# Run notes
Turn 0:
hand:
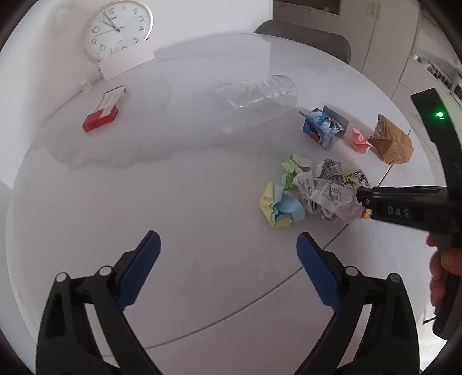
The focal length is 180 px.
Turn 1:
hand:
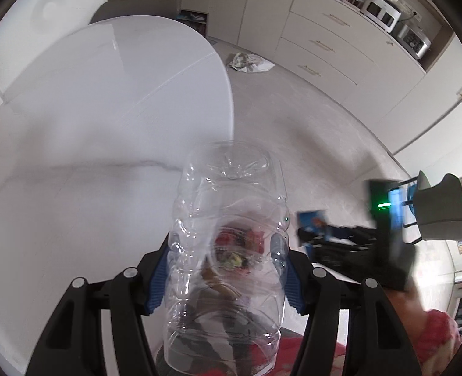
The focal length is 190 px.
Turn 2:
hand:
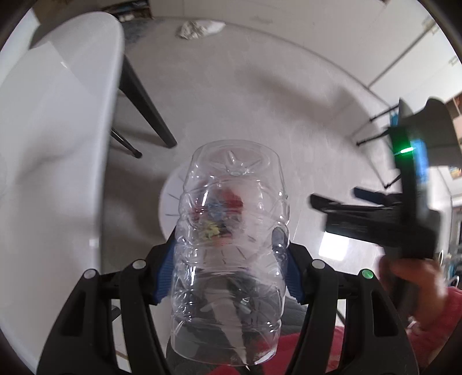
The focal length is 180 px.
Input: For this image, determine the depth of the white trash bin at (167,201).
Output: The depth of the white trash bin at (167,201) is 351 millimetres.
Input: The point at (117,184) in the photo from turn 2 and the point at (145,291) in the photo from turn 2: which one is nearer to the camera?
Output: Depth-wise, of the point at (117,184) in the photo from turn 2 and the point at (145,291) in the photo from turn 2, the nearer is the point at (145,291) in the photo from turn 2.
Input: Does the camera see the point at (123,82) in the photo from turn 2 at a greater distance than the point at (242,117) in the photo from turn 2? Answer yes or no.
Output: no
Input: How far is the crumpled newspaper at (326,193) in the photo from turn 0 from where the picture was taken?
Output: As far as I can tell, the crumpled newspaper at (326,193) in the photo from turn 0 is 140 millimetres from the camera.
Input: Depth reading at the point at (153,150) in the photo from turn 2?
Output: The z-distance from the camera to the point at (153,150) in the photo from turn 2 is 886 millimetres.
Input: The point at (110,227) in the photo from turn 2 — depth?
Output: Measured from the camera, the point at (110,227) in the photo from turn 2 is 796 millimetres away.
